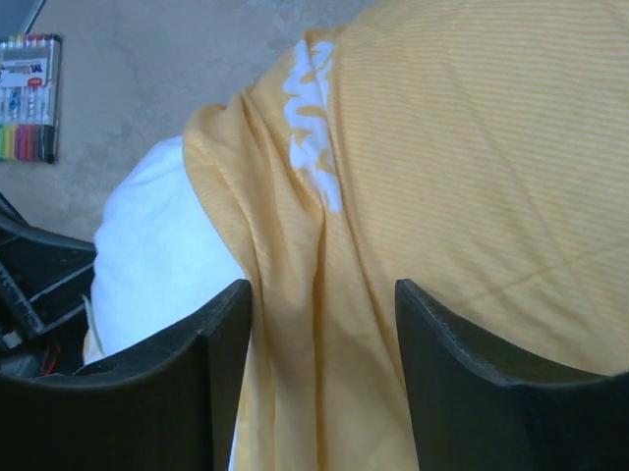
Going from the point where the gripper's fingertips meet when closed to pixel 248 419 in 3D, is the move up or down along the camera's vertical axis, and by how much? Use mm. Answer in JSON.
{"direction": "down", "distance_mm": 45}

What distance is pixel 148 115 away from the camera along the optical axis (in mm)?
449

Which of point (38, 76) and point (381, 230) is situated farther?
point (38, 76)

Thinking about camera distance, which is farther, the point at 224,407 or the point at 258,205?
the point at 258,205

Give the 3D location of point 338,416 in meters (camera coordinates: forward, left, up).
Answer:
(0.149, -0.009, -0.064)

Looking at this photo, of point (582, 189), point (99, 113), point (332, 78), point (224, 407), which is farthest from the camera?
point (99, 113)

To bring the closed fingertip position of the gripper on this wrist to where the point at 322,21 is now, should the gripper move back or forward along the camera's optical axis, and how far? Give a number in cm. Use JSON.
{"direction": "forward", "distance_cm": 24.0}

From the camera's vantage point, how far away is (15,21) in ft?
1.74

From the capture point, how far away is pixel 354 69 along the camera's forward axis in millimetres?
175

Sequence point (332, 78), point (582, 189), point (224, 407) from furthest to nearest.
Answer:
point (332, 78)
point (582, 189)
point (224, 407)

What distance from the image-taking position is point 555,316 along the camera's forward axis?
138 mm

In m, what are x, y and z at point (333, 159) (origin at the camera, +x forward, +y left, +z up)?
(0.169, -0.008, 0.030)

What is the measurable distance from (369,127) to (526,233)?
70mm

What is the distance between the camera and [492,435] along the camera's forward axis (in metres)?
0.06

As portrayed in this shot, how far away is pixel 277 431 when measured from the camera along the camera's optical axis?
14.6 centimetres

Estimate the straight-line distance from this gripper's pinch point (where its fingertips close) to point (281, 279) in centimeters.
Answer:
1.5

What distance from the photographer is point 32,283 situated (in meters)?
0.28

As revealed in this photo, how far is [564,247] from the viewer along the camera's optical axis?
0.14m

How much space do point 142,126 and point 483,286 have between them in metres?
0.41

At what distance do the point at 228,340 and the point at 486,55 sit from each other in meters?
0.13

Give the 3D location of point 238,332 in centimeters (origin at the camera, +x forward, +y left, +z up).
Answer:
(12.3, 2.2, -2.8)

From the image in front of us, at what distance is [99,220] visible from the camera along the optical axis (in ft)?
1.54

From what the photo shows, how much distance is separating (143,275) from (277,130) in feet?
0.28

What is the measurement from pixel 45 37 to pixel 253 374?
1.685ft

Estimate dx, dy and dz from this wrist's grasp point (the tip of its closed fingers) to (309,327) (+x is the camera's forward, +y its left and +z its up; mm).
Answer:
(1, 5, -15)

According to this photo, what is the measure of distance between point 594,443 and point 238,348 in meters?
0.10
